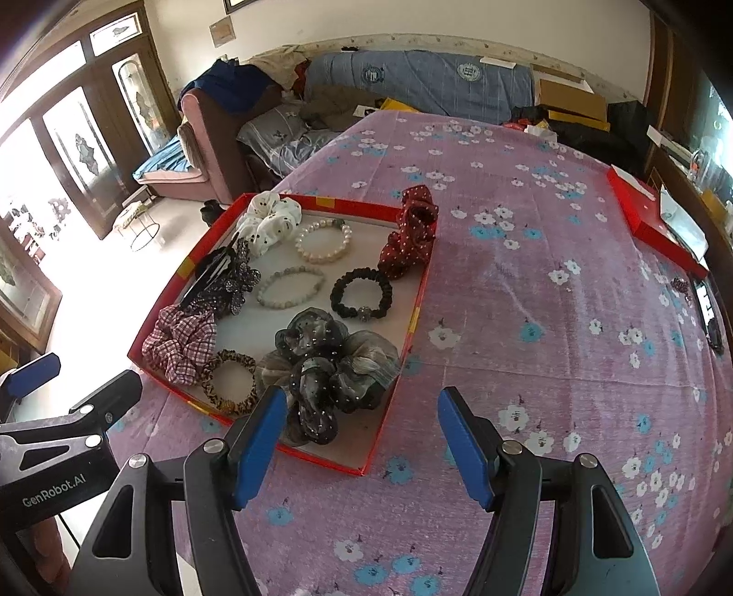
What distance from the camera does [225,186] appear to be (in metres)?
1.574

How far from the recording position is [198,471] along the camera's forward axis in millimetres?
60

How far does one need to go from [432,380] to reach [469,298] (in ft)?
0.309

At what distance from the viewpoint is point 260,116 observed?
1.349m

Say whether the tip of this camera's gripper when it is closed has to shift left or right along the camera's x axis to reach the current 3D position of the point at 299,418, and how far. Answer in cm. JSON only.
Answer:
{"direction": "left", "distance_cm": 4.4}

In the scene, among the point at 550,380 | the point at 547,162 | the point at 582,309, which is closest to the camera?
the point at 550,380

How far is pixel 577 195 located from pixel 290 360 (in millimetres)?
515

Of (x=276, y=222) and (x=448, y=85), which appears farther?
(x=448, y=85)

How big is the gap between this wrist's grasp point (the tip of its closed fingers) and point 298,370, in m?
0.077

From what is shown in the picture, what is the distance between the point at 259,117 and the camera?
4.399 feet

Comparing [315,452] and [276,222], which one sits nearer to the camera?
[315,452]

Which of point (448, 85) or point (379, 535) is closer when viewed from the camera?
point (379, 535)

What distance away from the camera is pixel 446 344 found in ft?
0.786

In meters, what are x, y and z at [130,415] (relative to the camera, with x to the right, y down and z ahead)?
(-0.250, 0.106, 0.214)

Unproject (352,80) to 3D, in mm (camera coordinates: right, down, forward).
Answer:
(-57, -1444, 1279)

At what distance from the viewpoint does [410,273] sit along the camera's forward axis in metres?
0.276

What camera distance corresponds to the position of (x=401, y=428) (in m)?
0.205

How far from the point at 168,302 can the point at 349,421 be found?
241 mm

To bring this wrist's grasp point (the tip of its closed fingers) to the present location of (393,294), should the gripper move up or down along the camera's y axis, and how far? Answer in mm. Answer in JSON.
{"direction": "up", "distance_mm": 58}

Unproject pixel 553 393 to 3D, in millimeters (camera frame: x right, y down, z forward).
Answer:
(170, 68, 201)

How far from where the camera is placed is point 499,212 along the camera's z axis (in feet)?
1.085

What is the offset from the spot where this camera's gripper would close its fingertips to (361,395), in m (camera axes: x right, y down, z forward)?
(-0.001, 0.013, 0.043)

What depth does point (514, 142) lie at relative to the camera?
0.456 metres

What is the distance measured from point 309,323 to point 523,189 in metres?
0.392

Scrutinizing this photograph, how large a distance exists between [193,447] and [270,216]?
0.249 meters

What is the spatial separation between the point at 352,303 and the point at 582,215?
1.285 feet

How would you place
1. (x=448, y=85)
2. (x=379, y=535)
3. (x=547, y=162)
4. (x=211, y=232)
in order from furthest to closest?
(x=448, y=85), (x=547, y=162), (x=211, y=232), (x=379, y=535)
